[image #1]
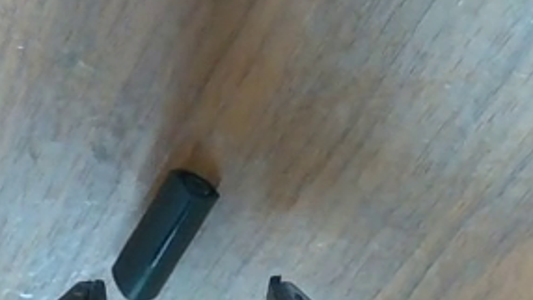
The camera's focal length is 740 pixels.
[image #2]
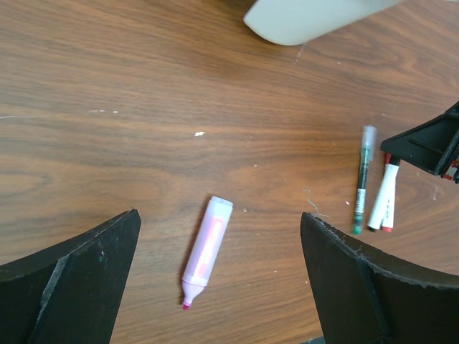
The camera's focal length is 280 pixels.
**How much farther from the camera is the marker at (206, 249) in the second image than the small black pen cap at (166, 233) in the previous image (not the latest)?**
0.084 m.

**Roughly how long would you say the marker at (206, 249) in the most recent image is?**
Approximately 0.101 m.

